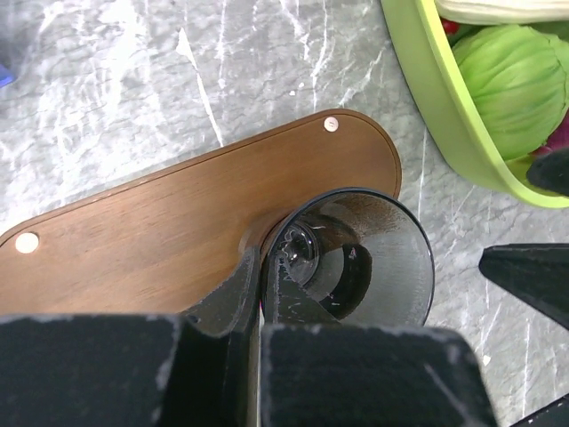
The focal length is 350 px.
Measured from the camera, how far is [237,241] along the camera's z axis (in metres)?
0.252

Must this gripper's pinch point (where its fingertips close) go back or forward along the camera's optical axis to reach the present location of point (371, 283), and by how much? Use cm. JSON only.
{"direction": "forward", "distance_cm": 3.9}

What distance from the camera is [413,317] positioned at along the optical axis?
0.163 metres

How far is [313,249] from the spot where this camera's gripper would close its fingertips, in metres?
0.074

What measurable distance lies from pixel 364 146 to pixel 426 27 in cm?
8.9

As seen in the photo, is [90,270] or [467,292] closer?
[90,270]

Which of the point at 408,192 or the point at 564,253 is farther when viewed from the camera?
the point at 408,192

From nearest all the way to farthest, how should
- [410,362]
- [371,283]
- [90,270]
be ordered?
[410,362] → [371,283] → [90,270]

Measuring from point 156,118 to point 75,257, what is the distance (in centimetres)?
11.5

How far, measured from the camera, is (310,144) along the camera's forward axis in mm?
263

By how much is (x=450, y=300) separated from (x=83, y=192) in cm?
32.3

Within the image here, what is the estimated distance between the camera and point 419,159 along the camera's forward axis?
1.024 feet

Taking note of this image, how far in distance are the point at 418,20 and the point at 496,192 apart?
18.3 centimetres

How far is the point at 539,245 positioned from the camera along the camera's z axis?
0.359ft

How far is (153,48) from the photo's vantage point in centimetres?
26.2

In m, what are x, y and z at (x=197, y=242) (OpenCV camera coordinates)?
(-0.060, 0.019, 0.246)

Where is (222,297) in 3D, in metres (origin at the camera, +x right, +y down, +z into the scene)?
(-0.016, 0.021, 0.091)

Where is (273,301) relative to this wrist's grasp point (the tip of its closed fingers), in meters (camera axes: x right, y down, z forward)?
(0.003, 0.004, -0.060)

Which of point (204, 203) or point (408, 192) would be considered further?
point (408, 192)

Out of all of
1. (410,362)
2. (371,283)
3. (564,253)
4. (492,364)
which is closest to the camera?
(410,362)

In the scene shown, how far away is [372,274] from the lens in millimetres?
189

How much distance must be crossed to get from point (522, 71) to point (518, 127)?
36 millimetres

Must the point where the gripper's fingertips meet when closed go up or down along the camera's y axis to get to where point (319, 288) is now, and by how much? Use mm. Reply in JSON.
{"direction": "down", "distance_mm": 27}

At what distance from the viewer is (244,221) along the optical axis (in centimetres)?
25.3

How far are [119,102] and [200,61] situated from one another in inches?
2.71

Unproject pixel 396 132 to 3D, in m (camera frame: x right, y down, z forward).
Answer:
(0.100, -0.073, 0.307)

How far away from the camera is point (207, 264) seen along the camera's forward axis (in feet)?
0.811
